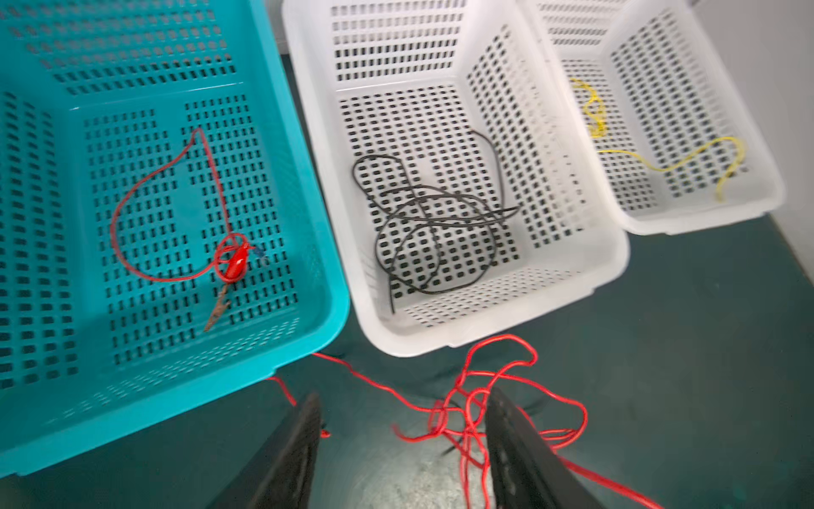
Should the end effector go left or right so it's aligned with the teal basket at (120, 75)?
left
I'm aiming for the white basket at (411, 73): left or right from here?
right
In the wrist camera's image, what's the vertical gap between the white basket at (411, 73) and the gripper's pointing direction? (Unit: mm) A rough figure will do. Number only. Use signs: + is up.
109
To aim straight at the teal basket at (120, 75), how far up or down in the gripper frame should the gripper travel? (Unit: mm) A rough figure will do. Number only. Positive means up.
103
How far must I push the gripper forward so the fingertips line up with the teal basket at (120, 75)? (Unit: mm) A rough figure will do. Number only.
293
